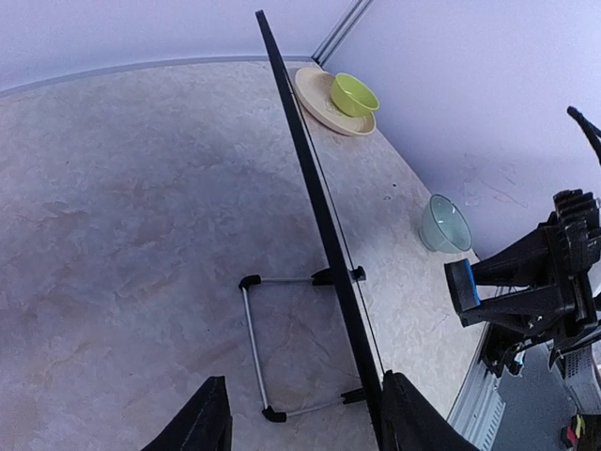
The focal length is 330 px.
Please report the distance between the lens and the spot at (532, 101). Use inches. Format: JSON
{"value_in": 21.7}
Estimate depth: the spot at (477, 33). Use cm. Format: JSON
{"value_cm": 56.6}
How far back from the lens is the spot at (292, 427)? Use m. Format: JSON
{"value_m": 0.293}
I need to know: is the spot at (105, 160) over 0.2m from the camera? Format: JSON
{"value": true}
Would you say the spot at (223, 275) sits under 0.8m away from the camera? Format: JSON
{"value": true}
